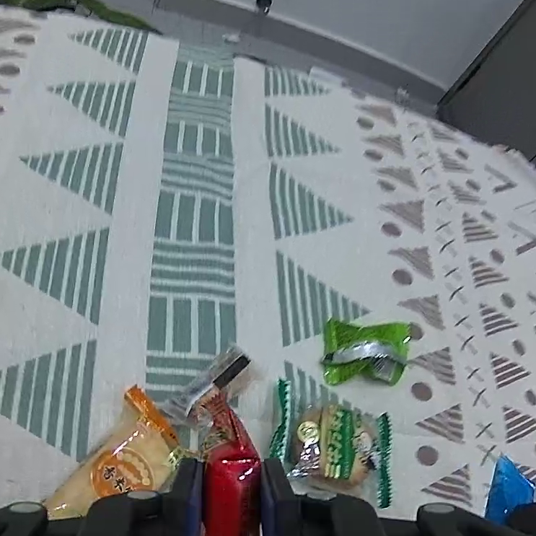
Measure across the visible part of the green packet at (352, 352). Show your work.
Real size ≈ 5.5 cm
Opposite edges: (324, 351), (406, 356)
Apparent size = √((406 - 324)² + (356 - 351)²) = 82 px
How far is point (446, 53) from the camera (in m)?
1.348
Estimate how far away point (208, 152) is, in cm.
39.4
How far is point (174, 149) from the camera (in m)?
0.385
